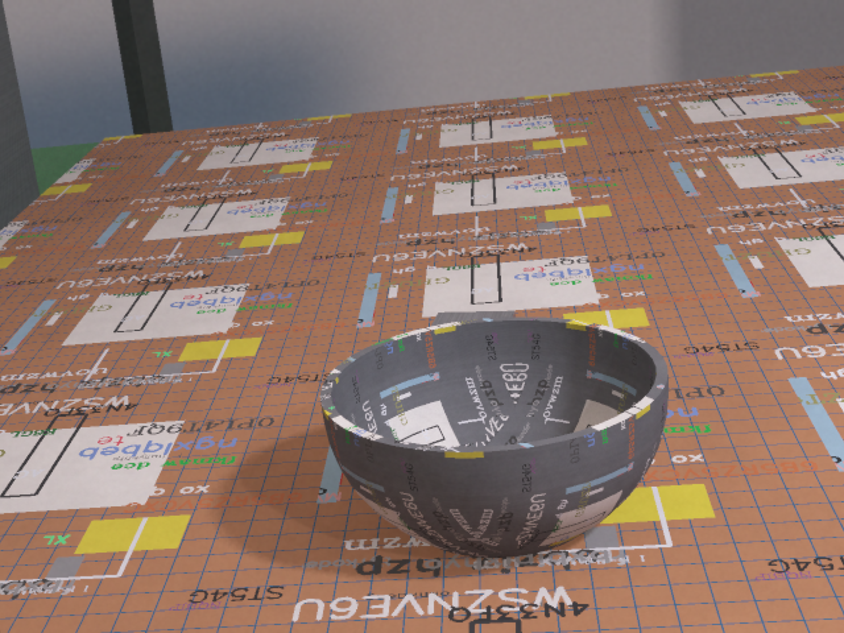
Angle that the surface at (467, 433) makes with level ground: 50°
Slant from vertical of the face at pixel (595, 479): 13°
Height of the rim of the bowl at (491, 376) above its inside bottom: 2.4 inches
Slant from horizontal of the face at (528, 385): 68°
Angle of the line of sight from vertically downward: 70°
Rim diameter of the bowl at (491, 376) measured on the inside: 5.4 inches
